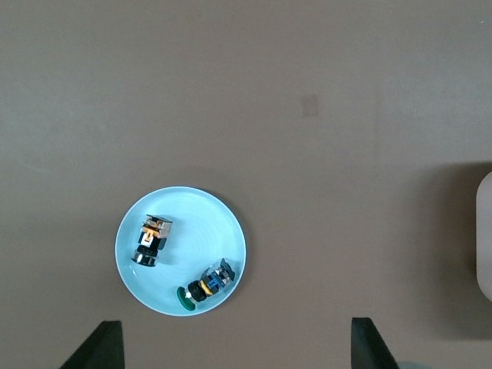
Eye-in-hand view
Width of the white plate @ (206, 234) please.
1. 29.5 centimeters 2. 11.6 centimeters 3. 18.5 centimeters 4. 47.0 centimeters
3.
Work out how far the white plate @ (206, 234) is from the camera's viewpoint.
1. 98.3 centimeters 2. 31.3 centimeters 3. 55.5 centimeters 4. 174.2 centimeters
3.
